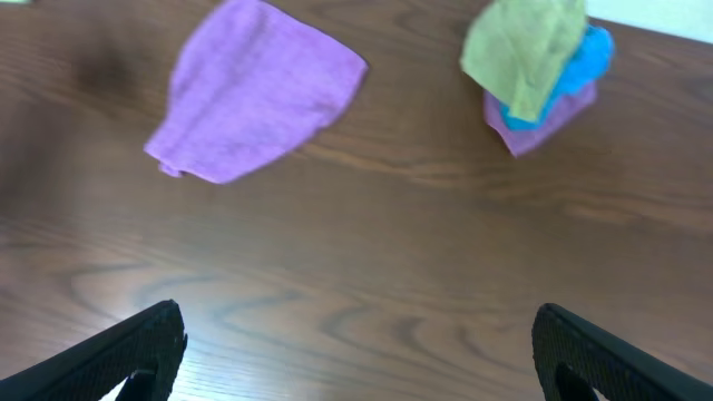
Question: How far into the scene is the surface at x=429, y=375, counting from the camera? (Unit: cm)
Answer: 45.0

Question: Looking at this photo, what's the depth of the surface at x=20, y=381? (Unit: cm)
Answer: 5.7

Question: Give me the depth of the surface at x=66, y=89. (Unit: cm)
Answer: 50.3

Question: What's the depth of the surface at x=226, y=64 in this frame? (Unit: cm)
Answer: 51.4

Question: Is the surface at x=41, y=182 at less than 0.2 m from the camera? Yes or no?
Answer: no

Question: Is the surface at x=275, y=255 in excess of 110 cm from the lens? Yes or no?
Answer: no

